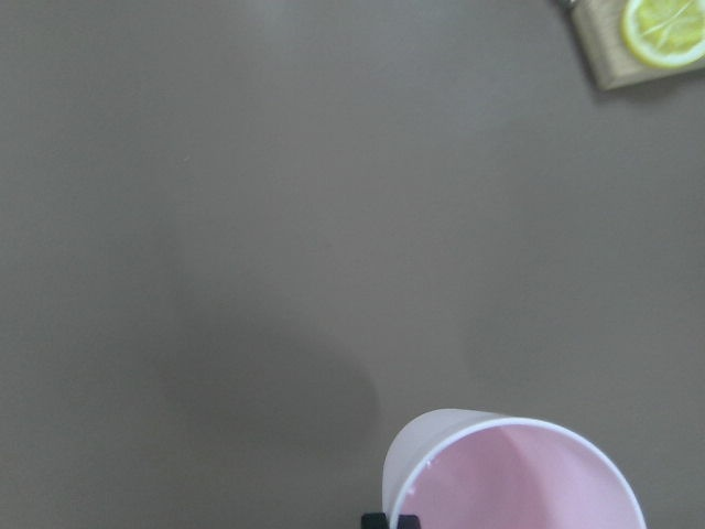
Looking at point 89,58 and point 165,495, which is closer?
point 165,495

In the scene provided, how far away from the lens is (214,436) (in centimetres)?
31.0

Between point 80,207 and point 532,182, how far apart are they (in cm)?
29.7

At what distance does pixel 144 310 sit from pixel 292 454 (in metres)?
0.128

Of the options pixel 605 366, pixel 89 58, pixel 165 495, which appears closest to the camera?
pixel 165 495

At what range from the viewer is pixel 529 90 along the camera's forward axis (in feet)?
1.156

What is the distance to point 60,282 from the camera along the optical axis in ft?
1.055

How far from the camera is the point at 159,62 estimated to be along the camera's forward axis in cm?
34.8

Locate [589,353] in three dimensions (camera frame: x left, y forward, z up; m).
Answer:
(-0.151, 0.326, -0.054)

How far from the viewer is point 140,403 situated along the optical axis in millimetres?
311

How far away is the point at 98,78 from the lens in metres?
0.345

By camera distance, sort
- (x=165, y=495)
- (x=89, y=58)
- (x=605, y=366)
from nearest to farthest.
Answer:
1. (x=165, y=495)
2. (x=605, y=366)
3. (x=89, y=58)

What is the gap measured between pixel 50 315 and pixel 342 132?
21.9 centimetres

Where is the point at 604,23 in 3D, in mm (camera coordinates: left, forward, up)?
(-163, 332, 158)

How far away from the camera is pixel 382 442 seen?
1.025 feet

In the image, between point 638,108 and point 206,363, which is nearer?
point 206,363

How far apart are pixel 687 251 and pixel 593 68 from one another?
0.139 meters

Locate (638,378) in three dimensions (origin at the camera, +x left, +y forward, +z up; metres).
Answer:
(-0.181, 0.324, -0.070)

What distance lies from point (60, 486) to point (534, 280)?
31.7 centimetres

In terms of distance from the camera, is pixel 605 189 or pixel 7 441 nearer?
pixel 7 441

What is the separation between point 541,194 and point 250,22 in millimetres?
232

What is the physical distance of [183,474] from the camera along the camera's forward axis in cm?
30.6

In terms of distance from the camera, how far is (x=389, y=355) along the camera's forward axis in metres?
0.322
